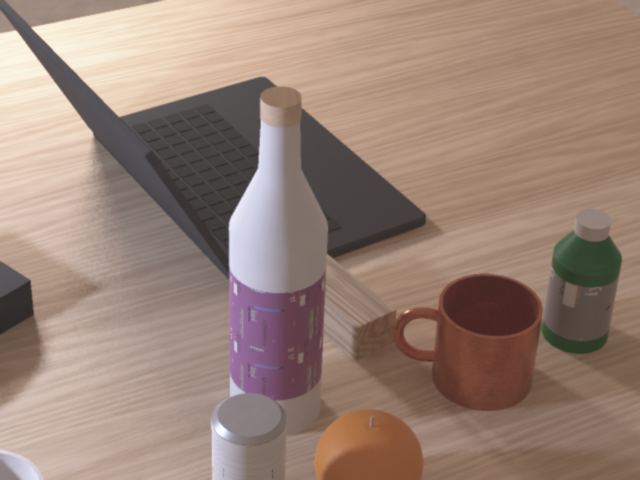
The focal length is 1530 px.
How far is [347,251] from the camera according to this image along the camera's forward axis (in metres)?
1.457

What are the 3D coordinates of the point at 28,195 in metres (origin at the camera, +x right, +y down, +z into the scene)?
(-0.291, -0.044, 1.523)

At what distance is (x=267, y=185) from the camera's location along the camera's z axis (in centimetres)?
113.5

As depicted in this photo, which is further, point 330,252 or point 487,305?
point 330,252

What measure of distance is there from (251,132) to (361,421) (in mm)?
524

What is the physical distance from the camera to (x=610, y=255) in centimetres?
130.5

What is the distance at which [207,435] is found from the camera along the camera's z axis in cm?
125.3

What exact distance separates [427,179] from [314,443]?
40.9 cm

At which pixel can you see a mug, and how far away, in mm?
(474,356), 1255 mm

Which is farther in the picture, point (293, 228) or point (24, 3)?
point (24, 3)

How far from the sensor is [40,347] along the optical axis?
1336mm

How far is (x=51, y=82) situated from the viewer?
170.2cm

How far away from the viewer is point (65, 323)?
1363mm

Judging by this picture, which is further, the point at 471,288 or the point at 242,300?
the point at 471,288

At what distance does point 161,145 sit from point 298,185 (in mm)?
469

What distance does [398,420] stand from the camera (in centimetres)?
117.1

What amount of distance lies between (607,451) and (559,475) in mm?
52

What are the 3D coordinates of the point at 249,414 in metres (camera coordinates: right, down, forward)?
(-0.050, 0.123, 1.079)
